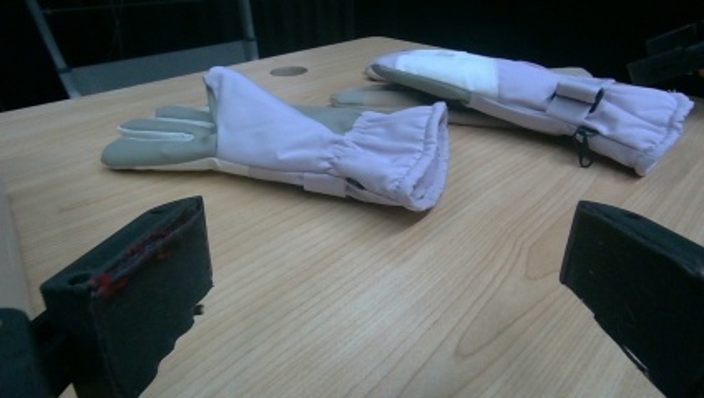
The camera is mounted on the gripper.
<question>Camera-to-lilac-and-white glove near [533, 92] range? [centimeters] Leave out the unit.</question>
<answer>27.3</answer>
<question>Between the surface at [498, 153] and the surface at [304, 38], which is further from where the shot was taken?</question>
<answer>surface at [304, 38]</answer>
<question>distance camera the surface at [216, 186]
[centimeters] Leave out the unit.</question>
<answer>24.4</answer>
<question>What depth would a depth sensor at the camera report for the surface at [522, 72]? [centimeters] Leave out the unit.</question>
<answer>28.7</answer>
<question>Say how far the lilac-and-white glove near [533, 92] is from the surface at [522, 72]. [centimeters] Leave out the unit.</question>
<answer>2.5</answer>
